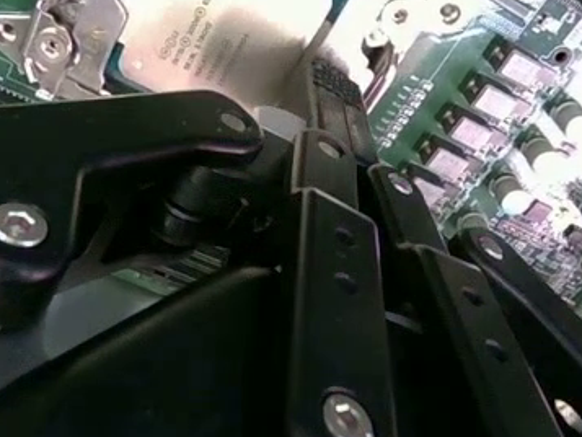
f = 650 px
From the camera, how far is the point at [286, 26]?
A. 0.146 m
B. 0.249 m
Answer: A. 0.146 m
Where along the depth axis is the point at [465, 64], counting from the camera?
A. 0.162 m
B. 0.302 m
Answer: A. 0.162 m
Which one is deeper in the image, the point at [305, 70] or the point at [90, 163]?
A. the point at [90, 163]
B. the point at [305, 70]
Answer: B. the point at [305, 70]
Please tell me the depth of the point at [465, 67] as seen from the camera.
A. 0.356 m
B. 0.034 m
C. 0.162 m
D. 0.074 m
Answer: C. 0.162 m
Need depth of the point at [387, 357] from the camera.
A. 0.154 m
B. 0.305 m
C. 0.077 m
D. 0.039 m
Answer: C. 0.077 m
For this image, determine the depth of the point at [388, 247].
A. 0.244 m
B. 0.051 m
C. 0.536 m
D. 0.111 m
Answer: D. 0.111 m
